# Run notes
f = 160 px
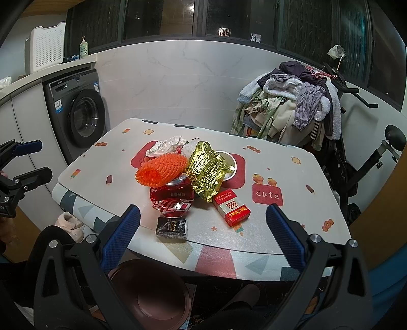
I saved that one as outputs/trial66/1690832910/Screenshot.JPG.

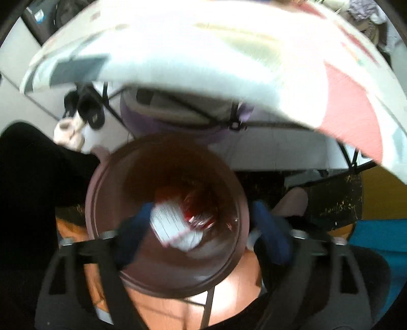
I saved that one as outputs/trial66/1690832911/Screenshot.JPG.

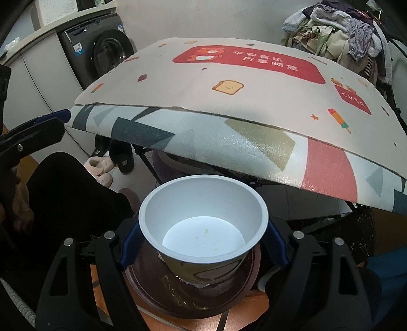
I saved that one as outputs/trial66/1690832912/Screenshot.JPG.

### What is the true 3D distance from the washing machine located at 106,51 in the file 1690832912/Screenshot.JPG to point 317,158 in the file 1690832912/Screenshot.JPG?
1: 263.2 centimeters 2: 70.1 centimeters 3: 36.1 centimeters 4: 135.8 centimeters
4

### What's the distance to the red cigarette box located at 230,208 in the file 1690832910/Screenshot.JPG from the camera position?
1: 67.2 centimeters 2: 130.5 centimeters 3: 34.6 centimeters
3

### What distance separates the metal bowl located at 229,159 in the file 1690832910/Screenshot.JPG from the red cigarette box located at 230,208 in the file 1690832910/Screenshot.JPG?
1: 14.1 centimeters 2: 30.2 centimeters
1

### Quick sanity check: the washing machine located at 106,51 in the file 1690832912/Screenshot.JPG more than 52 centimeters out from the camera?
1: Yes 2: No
1

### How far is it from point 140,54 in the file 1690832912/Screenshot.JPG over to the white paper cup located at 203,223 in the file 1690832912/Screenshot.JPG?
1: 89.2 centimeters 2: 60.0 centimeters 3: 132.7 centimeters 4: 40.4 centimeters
2

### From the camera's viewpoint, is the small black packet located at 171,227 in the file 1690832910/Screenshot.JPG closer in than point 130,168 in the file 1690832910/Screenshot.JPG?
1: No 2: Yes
2

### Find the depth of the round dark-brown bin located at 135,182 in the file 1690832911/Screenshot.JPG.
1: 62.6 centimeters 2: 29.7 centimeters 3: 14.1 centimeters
2

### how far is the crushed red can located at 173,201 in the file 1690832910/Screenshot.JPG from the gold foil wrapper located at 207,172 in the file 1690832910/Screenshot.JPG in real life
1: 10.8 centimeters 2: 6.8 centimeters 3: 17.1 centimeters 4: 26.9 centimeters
1

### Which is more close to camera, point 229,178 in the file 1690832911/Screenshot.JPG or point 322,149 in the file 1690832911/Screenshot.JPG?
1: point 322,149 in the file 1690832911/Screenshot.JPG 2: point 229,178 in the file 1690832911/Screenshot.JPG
2

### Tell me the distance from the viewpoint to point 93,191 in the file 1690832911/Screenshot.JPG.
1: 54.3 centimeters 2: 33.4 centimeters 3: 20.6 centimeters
3

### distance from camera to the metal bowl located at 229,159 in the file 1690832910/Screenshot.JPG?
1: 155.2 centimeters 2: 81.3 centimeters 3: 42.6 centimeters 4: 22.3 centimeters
3

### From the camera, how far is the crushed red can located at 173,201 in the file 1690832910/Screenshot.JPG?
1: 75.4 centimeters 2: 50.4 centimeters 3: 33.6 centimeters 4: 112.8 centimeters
3

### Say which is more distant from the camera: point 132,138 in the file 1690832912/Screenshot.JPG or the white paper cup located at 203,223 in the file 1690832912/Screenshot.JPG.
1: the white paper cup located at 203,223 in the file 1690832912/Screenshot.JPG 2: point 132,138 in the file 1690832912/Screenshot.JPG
2

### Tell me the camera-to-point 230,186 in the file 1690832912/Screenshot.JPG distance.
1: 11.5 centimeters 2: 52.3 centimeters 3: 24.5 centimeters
1

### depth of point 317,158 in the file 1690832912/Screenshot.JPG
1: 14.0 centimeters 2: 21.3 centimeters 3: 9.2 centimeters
1

